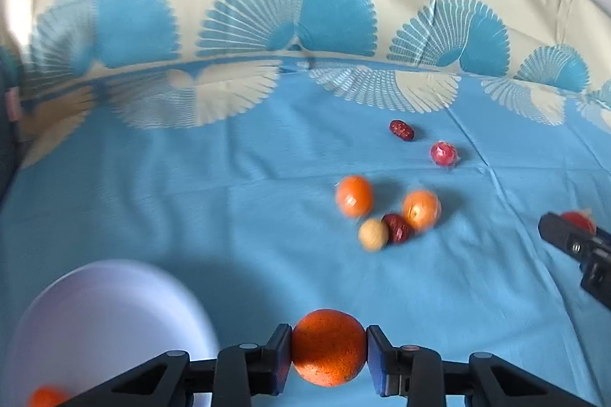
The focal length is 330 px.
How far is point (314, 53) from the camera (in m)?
0.442
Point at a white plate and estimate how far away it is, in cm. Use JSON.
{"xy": [108, 311], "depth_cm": 22.6}
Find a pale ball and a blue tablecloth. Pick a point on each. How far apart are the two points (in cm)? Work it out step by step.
Pale ball: pixel (374, 235), depth: about 28.9 cm
Blue tablecloth: pixel (206, 204), depth: about 30.9 cm
Gap in the image plane: about 16.3 cm
Depth gap = 30.9 - 28.9 = 2.0 cm
Distance = sqrt(gap in the image plane^2 + depth gap^2) = sqrt(16.3^2 + 2.0^2) = 16.4 cm
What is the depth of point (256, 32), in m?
0.394
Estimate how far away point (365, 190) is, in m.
0.305
